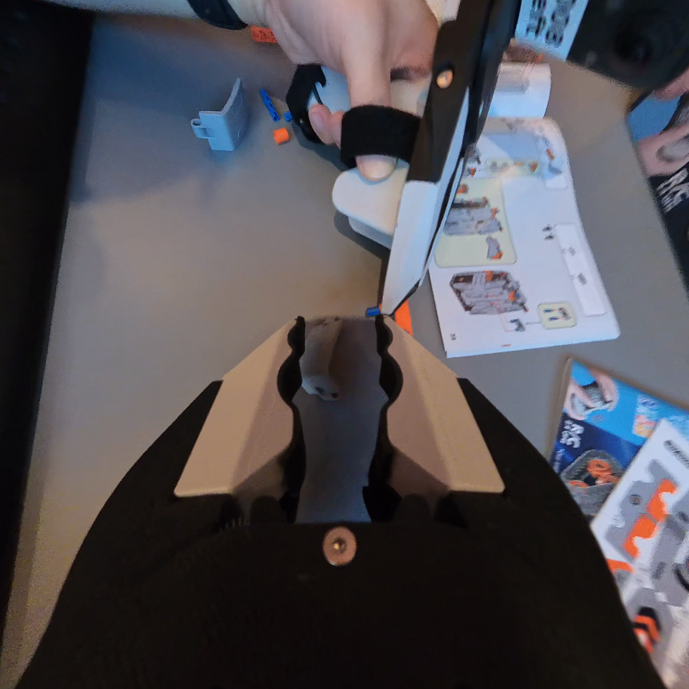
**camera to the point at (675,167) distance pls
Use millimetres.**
215 millimetres

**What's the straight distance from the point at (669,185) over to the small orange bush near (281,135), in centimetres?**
29 centimetres

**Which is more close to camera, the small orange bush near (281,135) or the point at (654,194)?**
the small orange bush near (281,135)

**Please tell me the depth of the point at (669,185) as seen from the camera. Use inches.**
9 inches

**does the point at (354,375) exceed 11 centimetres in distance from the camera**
yep

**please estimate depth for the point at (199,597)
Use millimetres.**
44 millimetres

